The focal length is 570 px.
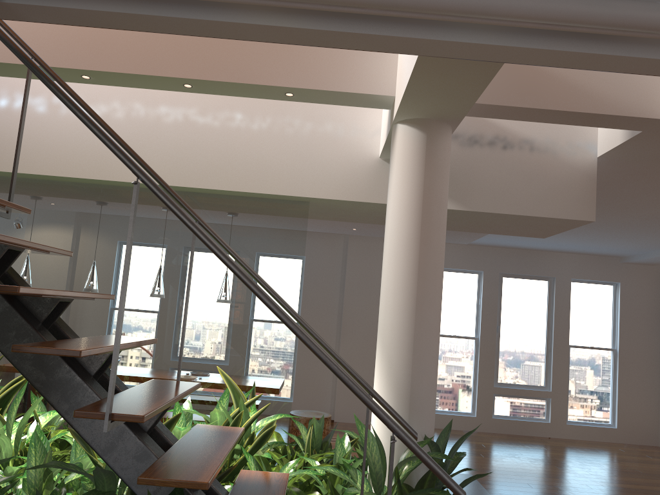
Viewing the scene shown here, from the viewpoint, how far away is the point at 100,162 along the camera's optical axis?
3.80 meters

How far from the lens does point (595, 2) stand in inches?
54.9

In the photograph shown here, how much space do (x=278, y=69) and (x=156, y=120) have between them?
3.80 ft

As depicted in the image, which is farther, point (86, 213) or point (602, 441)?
point (602, 441)

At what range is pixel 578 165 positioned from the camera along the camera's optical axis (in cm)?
385

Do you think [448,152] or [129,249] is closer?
[129,249]

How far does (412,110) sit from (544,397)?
22.0ft

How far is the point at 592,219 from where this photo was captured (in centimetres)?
381

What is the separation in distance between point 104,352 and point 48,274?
2.38m

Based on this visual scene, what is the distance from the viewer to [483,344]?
27.6 ft

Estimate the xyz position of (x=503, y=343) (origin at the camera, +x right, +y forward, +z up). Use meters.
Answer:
(2.57, 8.50, -1.42)

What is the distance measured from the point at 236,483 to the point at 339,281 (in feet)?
20.9

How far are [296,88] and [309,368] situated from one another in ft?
19.2

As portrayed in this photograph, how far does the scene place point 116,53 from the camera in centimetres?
309

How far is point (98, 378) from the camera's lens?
2.03m

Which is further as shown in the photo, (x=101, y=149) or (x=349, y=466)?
(x=101, y=149)

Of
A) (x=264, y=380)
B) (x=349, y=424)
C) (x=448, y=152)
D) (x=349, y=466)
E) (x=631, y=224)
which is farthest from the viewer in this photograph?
(x=349, y=424)

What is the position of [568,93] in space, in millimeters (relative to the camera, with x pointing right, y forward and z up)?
(1300, 3112, 837)

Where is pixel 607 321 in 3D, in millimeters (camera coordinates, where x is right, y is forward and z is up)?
(4175, 8600, -1120)

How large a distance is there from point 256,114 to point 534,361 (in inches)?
250

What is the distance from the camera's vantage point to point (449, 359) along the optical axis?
27.7ft

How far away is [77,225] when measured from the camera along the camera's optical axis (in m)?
3.90

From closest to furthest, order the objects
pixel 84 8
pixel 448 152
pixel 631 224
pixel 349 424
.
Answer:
1. pixel 84 8
2. pixel 448 152
3. pixel 631 224
4. pixel 349 424
